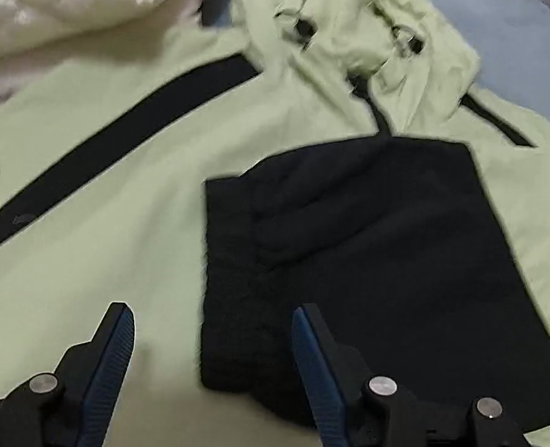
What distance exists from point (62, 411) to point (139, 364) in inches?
3.31

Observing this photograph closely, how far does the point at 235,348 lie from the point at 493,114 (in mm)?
289

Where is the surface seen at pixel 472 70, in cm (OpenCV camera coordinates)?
(18.4, -13.4, 28.8)

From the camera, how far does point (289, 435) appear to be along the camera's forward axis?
138mm

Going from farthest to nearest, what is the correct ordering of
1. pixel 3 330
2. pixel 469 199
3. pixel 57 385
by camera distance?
pixel 469 199 > pixel 3 330 > pixel 57 385

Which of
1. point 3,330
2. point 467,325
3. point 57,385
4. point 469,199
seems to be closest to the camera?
point 57,385

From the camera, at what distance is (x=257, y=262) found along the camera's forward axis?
181 millimetres

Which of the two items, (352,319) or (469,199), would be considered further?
(469,199)

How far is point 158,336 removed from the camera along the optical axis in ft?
0.501

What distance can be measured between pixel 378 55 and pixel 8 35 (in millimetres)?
283

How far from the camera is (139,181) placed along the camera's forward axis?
0.632 ft

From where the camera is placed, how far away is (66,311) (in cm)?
14.8

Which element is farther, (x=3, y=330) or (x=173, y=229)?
(x=173, y=229)

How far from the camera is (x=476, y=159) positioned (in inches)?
9.80

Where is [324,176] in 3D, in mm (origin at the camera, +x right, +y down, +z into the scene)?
(29, -27, 217)

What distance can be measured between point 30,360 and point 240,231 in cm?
11.9

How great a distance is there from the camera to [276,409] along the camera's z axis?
0.470 feet

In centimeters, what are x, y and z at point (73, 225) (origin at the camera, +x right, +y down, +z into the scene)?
(-10.1, 0.1, 17.1)

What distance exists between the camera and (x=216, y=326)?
0.525 feet

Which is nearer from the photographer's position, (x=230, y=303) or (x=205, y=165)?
(x=230, y=303)

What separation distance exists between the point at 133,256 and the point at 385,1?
14.55 inches

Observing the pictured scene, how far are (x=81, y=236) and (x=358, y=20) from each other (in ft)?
1.017

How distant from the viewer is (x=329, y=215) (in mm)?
204
